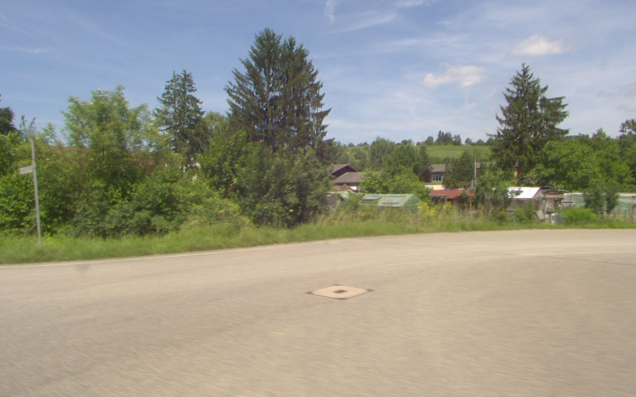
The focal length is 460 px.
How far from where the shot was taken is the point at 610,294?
7.01m

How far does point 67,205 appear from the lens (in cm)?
1709

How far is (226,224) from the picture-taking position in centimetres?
1465

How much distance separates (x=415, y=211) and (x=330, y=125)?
4492 centimetres

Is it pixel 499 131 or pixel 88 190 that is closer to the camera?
pixel 88 190

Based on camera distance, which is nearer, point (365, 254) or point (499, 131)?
point (365, 254)

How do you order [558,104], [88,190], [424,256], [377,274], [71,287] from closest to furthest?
[71,287] < [377,274] < [424,256] < [88,190] < [558,104]

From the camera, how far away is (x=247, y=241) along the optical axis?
13.9 m

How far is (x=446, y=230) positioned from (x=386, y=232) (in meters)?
3.34

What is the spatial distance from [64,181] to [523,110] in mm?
58276

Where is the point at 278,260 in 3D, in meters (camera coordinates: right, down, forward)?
(-0.93, 1.40, 10.60)

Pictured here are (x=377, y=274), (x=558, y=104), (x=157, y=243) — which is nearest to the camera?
(x=377, y=274)

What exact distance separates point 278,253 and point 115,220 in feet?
22.6

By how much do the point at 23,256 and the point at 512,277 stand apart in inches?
415

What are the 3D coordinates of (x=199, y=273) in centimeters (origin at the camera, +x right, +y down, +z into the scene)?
(-232, 141, 893)

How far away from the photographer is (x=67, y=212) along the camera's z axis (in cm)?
1740

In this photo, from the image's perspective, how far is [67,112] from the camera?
16937 mm

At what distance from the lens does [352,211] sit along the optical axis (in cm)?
1728

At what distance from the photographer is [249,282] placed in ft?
26.3

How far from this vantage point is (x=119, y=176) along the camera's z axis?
17153mm

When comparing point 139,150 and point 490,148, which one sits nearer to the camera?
point 139,150

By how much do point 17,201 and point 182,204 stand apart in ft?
20.0

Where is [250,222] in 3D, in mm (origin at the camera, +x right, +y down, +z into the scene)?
(-2525, 855, 17032)
